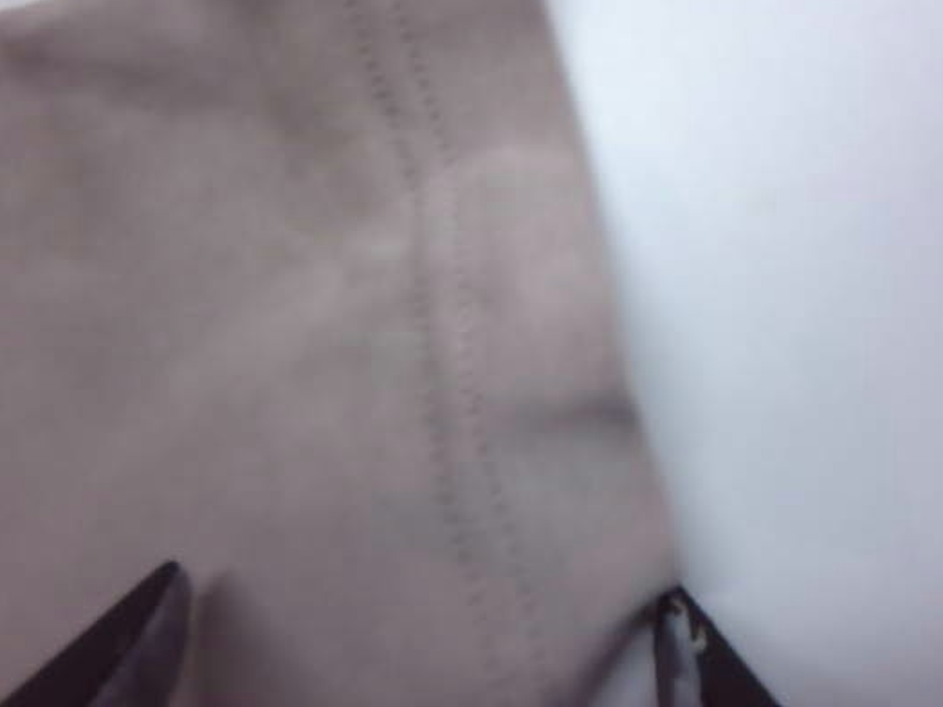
Prompt: remaining gripper advance to the beige cloth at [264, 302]?
Response: approximately 0.038 m

Prompt: Which way, up or down in its own camera frame, should the end effector shift to point directly at the beige cloth?
Response: up

Prompt: How should I move, left or right, to get my gripper in line with the beige cloth?
Response: left

